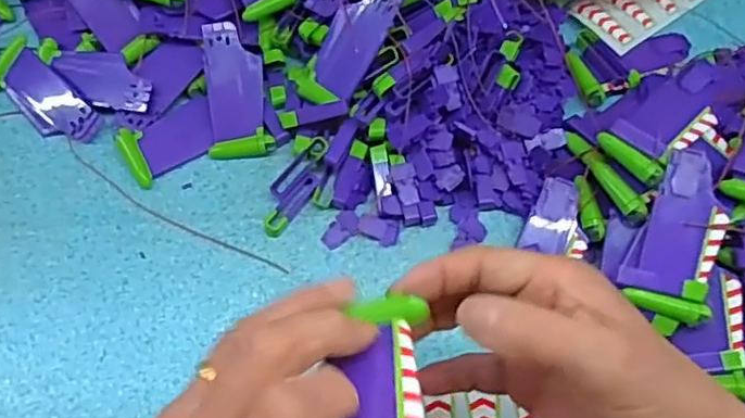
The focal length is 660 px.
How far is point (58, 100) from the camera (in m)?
0.437
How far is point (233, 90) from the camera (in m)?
0.428
